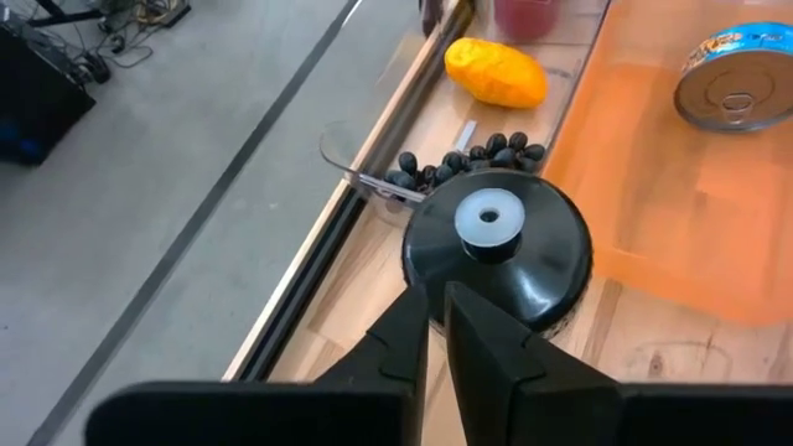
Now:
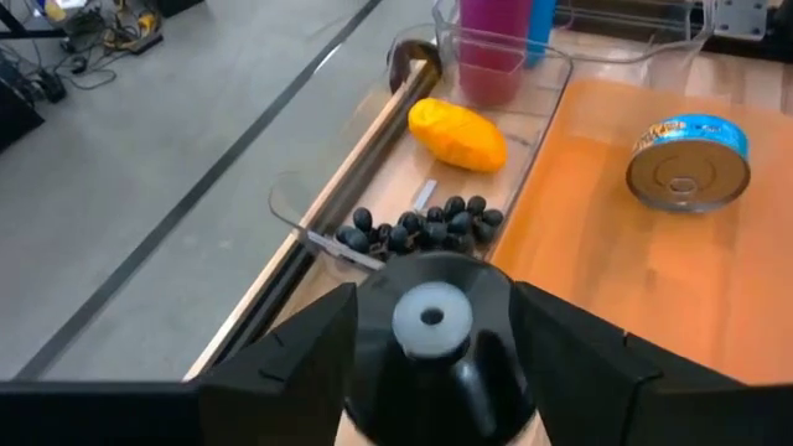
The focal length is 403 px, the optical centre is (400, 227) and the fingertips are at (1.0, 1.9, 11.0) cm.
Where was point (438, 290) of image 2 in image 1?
[494, 193]
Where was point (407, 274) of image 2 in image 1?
[462, 189]
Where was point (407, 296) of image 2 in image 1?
[466, 200]
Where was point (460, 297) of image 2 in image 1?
[513, 199]
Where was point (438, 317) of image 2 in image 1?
[494, 216]
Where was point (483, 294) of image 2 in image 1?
[535, 203]
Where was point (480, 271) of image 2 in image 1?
[531, 184]
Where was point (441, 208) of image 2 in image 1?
[483, 147]
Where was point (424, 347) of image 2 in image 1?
[483, 240]
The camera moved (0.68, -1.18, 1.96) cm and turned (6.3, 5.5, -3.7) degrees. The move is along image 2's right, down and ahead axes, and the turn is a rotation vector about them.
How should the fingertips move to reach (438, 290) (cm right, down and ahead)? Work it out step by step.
In image 1: (494, 193)
Lens distortion: small
Without the rotation = (494, 193) rotated by (-6.3, -5.5, 3.7) degrees = (454, 242)
Shift in y = 242 − 290 = -48 px
Pixels from centre = 242 − 227 = 15 px
Depth = (focal length × move down − pixels from centre × move ahead) / shift = (403 × (-1.18) − 15 × 1.96) / (-48) = (-475.54 − 29.4) / (-48) = -504.94 / (-48) = 10.5 cm
Right of the camera = (x − centre x) × depth / focal length = (438 − 400) × 10.5 / 403 = 1.0 cm
Down from the camera = (y − centre y) × depth / focal length = (290 − 227) × 10.5 / 403 = 1.6 cm
From the fingertips = (right, down, depth) − fingertips = (1.0, 1.6, 10.5) − (1.0, 1.9, 11.0) = (0.0, -0.3, -0.5) cm
If I closed now, would that point be between the fingertips? yes
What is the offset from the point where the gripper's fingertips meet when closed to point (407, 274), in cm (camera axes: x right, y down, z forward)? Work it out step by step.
In image 1: (462, 189)
Lens distortion: small
Without the rotation = (462, 189) rotated by (-6.3, -5.5, 3.7) degrees = (424, 236)
Shift in y = 236 − 274 = -38 px
Pixels from centre = 236 − 227 = 9 px
Depth = (focal length × move down − pixels from centre × move ahead) / shift = (403 × (-1.18) − 9 × 1.96) / (-38) = (-475.54 − 17.64) / (-38) = -493.18 / (-38) = 13.0 cm
Right of the camera = (x − centre x) × depth / focal length = (407 − 400) × 13.0 / 403 = 0.2 cm
Down from the camera = (y − centre y) × depth / focal length = (274 − 227) × 13.0 / 403 = 1.5 cm
From the fingertips = (right, down, depth) − fingertips = (0.2, 1.5, 13.0) − (1.0, 1.9, 11.0) = (-0.8, -0.4, 2.0) cm
If I closed now, would that point be between the fingertips? no
